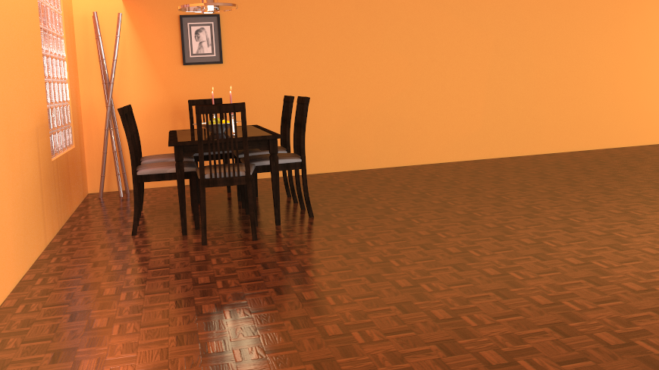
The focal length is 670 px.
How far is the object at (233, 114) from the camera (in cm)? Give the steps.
Opposite edges: (229, 87), (234, 130)
Real span ≈ 28.2 cm
Span in pixels = sqrt((234 - 229)^2 + (130 - 87)^2) = 43 px
Distance from the camera = focal length * real span / span in pixels = 670 * 28.2 / 43 = 439.4 cm
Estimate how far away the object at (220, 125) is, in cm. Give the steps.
Opposite edges: (190, 123), (237, 132)
Real span ≈ 33.1 cm
Span in pixels = sqrt((237 - 190)^2 + (132 - 123)^2) = 48 px
Distance from the camera = focal length * real span / span in pixels = 670 * 33.1 / 48 = 462.0 cm
